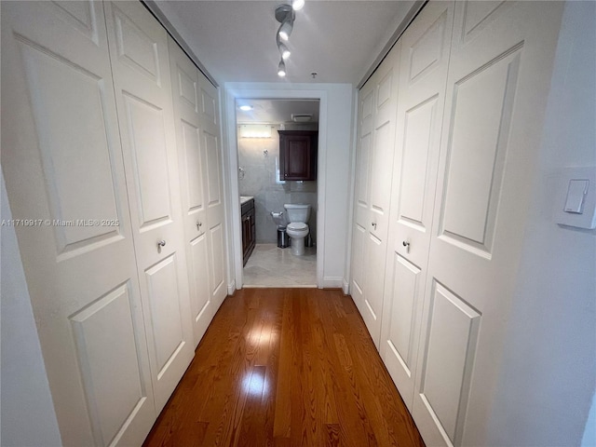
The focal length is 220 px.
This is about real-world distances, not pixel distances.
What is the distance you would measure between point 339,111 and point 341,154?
41 centimetres

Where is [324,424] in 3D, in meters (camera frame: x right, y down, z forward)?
(0.13, 1.01, 1.11)

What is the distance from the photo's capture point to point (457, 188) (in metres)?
0.81

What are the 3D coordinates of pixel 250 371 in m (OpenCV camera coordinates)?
(-0.31, 0.96, 1.42)

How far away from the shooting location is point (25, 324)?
1.73ft

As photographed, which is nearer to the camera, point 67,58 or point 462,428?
point 67,58

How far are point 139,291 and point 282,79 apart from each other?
6.64 feet

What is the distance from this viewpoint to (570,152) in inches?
18.6

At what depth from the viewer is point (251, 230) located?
12.6ft

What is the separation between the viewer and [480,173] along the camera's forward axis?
71 centimetres

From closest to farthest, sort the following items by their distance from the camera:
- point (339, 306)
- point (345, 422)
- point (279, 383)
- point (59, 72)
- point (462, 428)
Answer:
1. point (59, 72)
2. point (462, 428)
3. point (345, 422)
4. point (279, 383)
5. point (339, 306)

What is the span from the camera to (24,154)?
21.7 inches

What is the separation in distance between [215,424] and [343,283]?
5.52 ft

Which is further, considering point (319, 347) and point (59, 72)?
point (319, 347)

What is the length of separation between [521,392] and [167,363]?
148 cm

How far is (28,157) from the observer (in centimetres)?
56

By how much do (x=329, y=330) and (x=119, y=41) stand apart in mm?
2094

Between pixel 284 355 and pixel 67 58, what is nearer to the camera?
pixel 67 58

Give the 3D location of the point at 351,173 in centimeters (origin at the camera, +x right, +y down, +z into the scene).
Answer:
(54, -50, 222)

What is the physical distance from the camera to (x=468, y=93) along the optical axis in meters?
0.76

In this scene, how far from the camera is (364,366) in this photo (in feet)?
4.77

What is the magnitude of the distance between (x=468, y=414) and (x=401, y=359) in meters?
0.48

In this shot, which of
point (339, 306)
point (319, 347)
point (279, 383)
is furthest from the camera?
point (339, 306)
